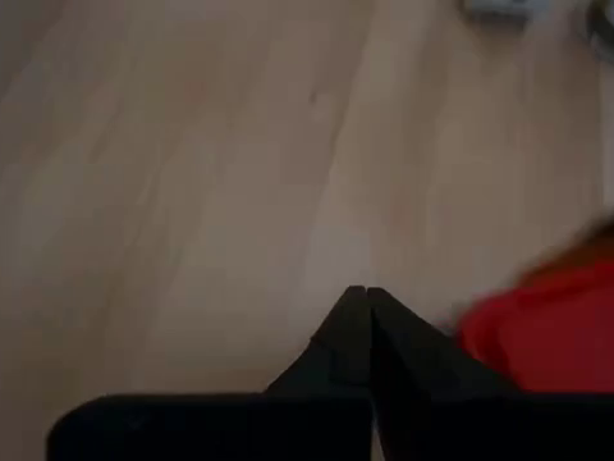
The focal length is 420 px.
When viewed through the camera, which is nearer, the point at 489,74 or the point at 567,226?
the point at 567,226

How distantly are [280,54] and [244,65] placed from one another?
0.018m

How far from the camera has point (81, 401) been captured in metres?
0.132

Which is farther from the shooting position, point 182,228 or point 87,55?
point 87,55

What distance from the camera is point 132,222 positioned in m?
0.155

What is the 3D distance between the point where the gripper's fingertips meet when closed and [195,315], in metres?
0.067

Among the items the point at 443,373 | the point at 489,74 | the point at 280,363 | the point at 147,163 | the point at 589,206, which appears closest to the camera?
the point at 443,373

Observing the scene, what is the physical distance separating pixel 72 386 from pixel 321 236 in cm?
9.7

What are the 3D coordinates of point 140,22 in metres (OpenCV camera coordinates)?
(-0.074, -0.092, 0.188)

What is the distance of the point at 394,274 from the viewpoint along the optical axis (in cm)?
16.1

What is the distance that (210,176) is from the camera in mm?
166

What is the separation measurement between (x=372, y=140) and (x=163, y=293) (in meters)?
0.106

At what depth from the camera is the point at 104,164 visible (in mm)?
162

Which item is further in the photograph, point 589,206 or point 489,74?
point 489,74

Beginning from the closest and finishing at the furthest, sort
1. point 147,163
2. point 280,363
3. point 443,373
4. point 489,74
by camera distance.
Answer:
point 443,373, point 280,363, point 147,163, point 489,74

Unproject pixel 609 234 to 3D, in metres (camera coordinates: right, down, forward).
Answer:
(0.139, 0.002, 0.180)

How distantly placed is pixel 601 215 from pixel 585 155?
32 mm

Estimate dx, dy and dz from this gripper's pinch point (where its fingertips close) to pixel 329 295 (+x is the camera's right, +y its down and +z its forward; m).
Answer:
(-0.008, 0.004, 0.046)

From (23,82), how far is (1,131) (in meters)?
0.023

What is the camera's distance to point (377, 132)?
0.603 ft

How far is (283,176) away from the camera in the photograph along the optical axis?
6.69 inches

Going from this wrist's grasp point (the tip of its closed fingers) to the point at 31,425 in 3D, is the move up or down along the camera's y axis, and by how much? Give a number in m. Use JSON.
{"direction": "down", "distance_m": 0.039}

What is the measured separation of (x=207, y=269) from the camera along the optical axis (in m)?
0.152

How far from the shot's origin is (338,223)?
0.165 metres

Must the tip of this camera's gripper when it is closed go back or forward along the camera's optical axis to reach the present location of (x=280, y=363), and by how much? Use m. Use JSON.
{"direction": "forward", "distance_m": 0.035}

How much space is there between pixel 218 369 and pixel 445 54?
182mm

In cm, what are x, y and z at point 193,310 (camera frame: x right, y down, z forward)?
(-3.9, 2.8, 14.6)
